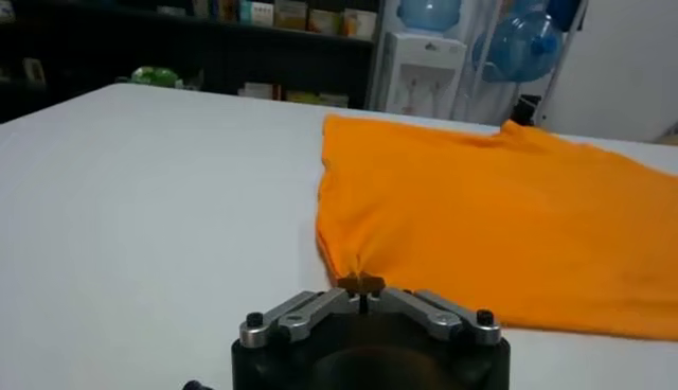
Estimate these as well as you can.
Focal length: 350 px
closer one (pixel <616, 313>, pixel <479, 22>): Pixel <616, 313>.
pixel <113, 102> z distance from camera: 56cm.
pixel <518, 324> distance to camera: 24cm.
